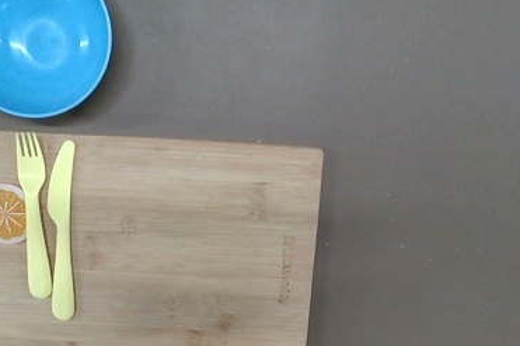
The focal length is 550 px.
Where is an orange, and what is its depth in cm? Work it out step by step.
Pixel: (0, 203)
Endpoints: (2, 184), (2, 243)
Size in the image = 243 - 184 = 59 px
True size ~ 5.6 cm
Distance from the camera = focal length * true size / size in the image = 550 * 5.6 / 59 = 52.2 cm
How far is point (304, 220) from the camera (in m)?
0.51
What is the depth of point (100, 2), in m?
0.44
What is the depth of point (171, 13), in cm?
48.9
